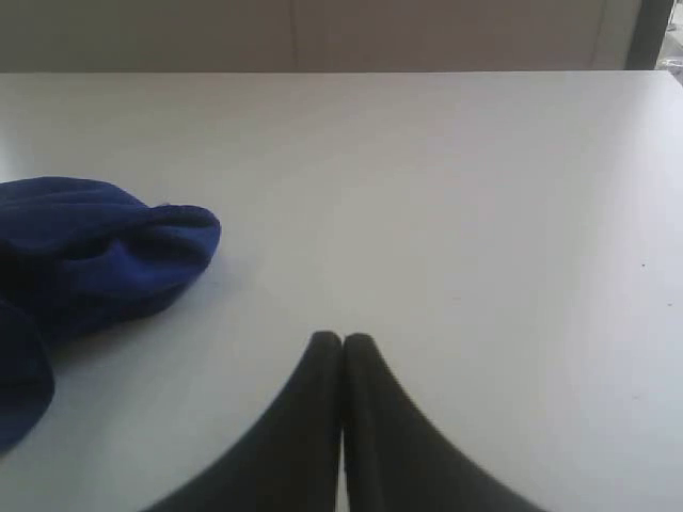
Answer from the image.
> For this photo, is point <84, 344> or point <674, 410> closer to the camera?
point <674, 410>
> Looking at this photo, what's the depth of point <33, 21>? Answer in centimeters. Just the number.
78.5
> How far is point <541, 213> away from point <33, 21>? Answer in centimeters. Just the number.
77.3
